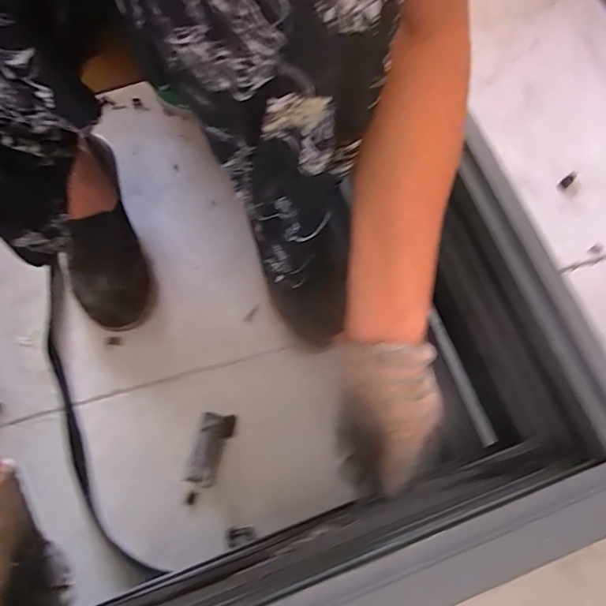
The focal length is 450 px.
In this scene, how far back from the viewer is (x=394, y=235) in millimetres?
315

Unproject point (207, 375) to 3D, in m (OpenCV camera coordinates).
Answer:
(-0.113, 0.087, 0.533)

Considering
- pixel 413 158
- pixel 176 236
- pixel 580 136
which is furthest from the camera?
pixel 580 136

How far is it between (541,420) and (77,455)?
1.546 ft

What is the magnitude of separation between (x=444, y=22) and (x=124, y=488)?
20.66 inches

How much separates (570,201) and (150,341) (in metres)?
0.594

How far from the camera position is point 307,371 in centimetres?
53.7

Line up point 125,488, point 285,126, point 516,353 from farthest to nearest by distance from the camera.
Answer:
1. point 125,488
2. point 516,353
3. point 285,126

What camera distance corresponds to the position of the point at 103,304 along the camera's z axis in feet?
1.728

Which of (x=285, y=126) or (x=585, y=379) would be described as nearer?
(x=285, y=126)

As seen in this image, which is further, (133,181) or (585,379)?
(133,181)

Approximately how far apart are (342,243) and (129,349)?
29.0 centimetres

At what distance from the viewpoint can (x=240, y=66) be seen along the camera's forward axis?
0.188 metres

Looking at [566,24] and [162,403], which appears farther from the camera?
[566,24]

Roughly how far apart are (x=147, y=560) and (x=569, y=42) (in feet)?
3.060

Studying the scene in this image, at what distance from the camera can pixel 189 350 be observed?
21.50 inches

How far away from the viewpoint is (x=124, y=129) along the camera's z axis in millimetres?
634

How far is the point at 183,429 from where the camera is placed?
0.513 m

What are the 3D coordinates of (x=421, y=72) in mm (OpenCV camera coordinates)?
(77, -149, 289)

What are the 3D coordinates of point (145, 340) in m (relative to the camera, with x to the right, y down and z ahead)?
(-0.193, 0.046, 0.550)

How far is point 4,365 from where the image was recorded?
0.534m

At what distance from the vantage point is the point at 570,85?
2.259ft

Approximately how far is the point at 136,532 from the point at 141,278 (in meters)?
0.283
